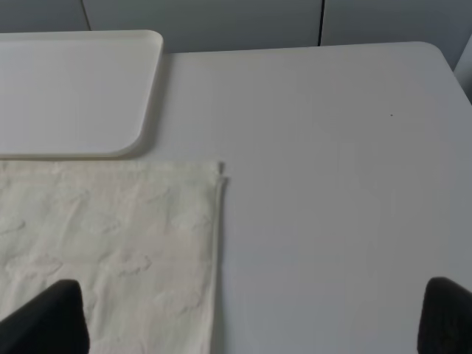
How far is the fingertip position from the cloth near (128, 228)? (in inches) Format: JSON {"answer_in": 13.6}
